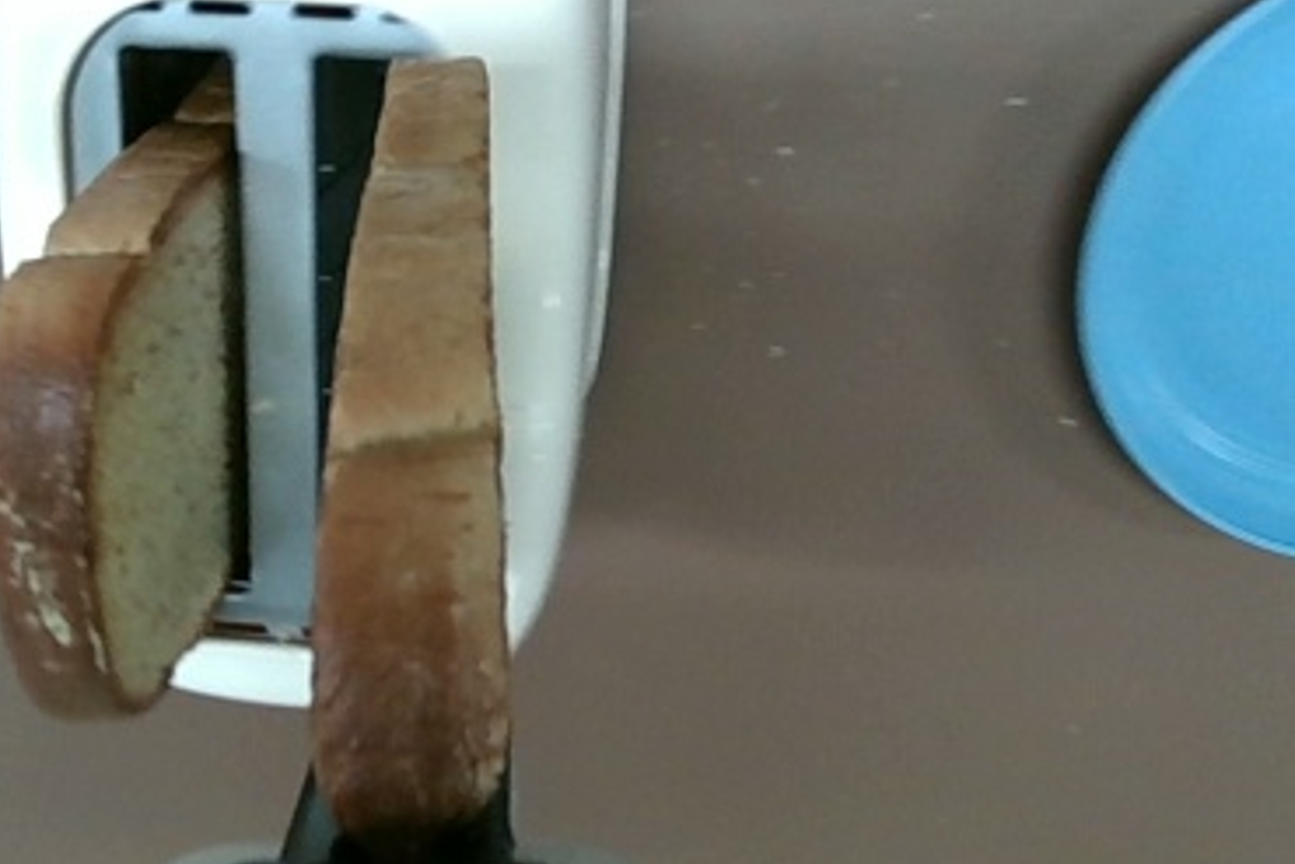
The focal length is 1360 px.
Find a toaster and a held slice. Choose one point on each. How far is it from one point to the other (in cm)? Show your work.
Toaster: pixel (523, 120), depth: about 28.1 cm
Held slice: pixel (418, 470), depth: about 13.3 cm
Offset across the image: about 5.3 cm
Depth offset = 28.1 - 13.3 = 14.8 cm
Distance = sqrt(offset across the image^2 + depth offset^2) = sqrt(5.3^2 + 14.8^2) = 15.7 cm
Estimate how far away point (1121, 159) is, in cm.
40.4
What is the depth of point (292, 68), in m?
0.283
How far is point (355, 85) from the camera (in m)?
0.294
